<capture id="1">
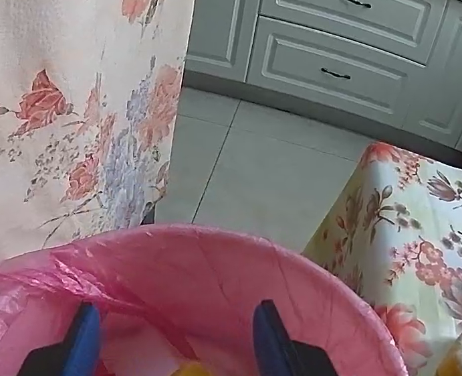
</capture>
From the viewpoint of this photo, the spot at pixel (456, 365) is 0.261 m away.
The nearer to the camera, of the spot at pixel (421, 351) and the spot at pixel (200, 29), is the spot at pixel (421, 351).
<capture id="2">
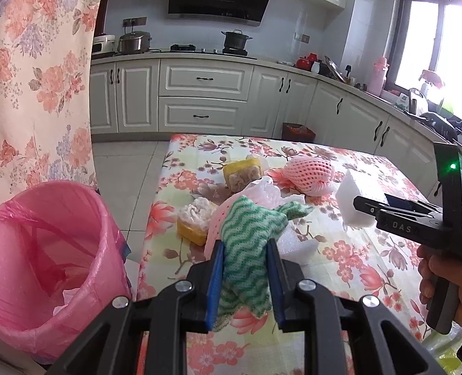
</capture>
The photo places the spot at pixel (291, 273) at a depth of 0.087 m.
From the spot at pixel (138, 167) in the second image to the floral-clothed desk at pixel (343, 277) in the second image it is 1.492 m.
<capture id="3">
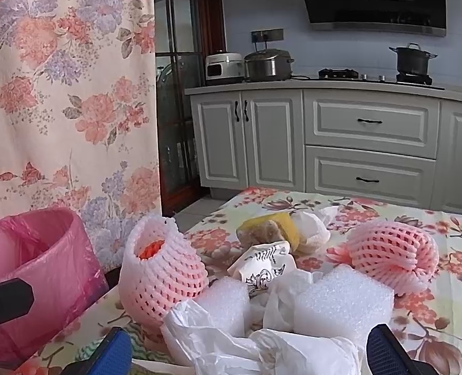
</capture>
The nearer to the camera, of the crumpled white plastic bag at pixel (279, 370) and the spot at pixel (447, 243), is the crumpled white plastic bag at pixel (279, 370).
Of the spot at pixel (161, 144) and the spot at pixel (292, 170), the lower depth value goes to the spot at pixel (292, 170).
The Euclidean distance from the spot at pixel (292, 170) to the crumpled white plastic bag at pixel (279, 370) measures 1.756 m.
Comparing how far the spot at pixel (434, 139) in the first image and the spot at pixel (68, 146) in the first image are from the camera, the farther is the spot at pixel (434, 139) in the first image.
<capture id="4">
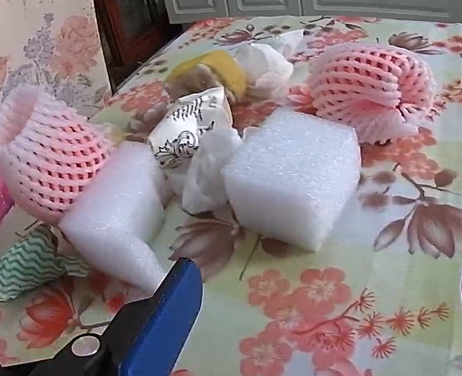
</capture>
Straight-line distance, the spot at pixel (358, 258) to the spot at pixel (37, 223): 0.270 m.
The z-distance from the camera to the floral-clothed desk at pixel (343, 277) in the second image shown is 0.258 m.
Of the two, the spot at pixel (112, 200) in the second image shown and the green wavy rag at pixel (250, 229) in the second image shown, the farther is the spot at pixel (112, 200) in the second image shown.
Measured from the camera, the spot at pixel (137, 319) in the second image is 0.064 m away.
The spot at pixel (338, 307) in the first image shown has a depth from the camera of 0.236 m.
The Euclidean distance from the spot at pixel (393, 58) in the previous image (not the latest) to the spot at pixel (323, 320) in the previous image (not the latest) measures 2.082 m.
